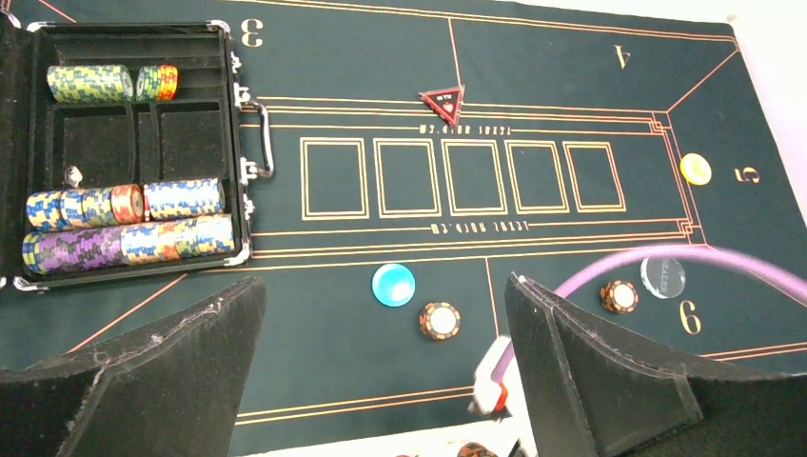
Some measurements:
**Gripper tips nearest to the case or the blue disc?
[A] the case [B] the blue disc**
B

